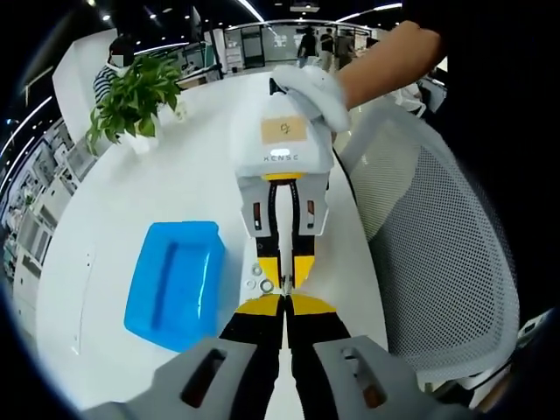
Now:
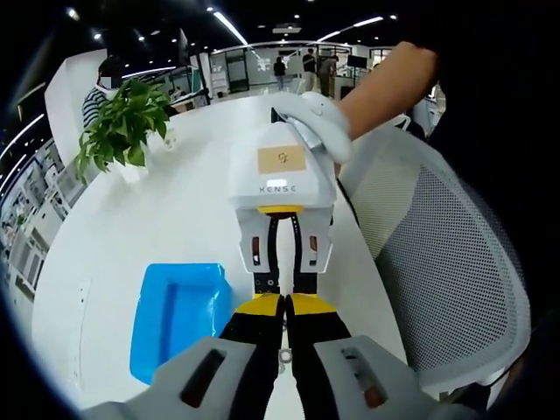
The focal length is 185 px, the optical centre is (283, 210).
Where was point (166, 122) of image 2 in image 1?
[177, 96]
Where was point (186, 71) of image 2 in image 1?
[200, 46]
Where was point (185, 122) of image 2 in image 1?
[197, 95]
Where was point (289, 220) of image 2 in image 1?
[287, 185]
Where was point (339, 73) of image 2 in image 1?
[358, 54]
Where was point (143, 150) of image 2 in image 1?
[154, 122]
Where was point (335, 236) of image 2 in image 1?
[332, 204]
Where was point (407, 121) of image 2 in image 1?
[422, 108]
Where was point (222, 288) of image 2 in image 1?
[216, 245]
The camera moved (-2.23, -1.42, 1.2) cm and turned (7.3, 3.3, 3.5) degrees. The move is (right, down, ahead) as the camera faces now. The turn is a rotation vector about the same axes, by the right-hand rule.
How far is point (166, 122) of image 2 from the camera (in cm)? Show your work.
In image 1: (177, 96)
Lens distortion: too large to triangulate
Depth ≈ 48.5 cm
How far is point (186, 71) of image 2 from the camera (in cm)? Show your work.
In image 1: (200, 46)
Lens distortion: too large to triangulate
Depth ≈ 386.4 cm
